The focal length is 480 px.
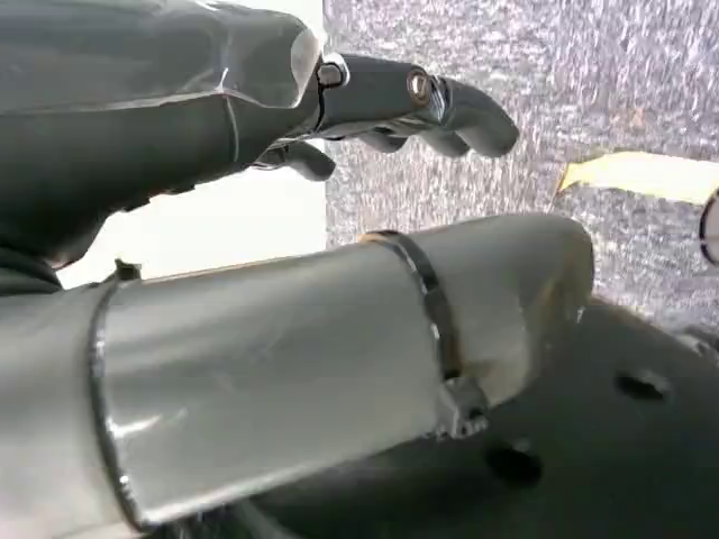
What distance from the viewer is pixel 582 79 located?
1.674 feet

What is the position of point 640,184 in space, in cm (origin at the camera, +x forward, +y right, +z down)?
(48.0, 29.3, -8.8)

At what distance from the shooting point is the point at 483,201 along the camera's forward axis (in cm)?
66.7

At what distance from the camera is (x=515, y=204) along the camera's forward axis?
0.622 meters

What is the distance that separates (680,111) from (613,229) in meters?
0.135

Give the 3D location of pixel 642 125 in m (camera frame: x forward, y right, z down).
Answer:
(0.469, 0.288, -0.147)

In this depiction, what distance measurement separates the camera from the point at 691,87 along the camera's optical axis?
0.424 meters

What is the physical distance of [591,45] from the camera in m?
0.494

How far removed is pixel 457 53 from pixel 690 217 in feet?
1.208

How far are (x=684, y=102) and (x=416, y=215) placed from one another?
427 mm

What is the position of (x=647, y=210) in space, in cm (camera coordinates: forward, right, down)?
(48.1, 30.1, -6.2)

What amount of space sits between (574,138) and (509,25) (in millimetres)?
164

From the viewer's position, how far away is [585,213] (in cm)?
54.1

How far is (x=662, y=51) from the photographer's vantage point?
438 millimetres

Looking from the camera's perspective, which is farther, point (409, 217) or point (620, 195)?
point (409, 217)

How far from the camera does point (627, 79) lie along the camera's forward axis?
47.1 centimetres

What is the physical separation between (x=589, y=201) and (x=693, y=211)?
0.366ft

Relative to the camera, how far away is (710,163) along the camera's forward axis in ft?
1.391

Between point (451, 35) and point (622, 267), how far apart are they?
0.384 meters

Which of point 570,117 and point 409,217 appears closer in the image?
point 570,117
